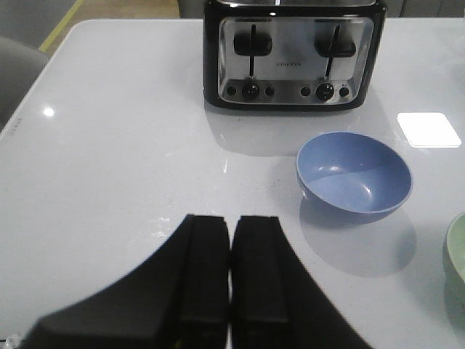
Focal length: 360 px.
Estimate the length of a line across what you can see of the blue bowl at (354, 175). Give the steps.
Actual size ≈ 13.4 cm
Opposite edges: (298, 155), (410, 190)
Size in pixels = √((410 - 298)² + (190 - 155)²) = 117 px
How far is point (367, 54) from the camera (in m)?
0.514
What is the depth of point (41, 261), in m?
0.404
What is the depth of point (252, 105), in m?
0.570
